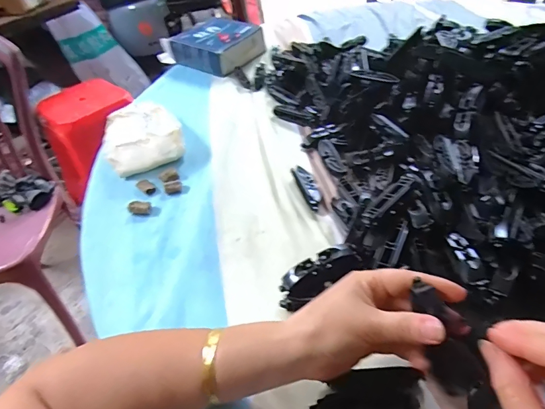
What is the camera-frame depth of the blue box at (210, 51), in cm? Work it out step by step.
Edges: (177, 64), (259, 25)
Actual size parallel to the image plane ≈ 18.4 cm
Size in pixels = sqrt((259 - 177)^2 + (64 - 25)^2) = 91 px
Focal length ≈ 380 px
Distance = focal length * actual size / size in pixels = 380 * 18.4 / 91 = 76.8 cm
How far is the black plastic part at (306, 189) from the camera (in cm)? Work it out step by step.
Edges: (297, 166), (318, 212)
Actual size parallel to the image plane ≈ 6.4 cm
Size in pixels = sqrt((318 - 297)^2 + (212 - 166)^2) = 51 px
Distance = focal length * actual size / size in pixels = 380 * 6.4 / 51 = 47.7 cm
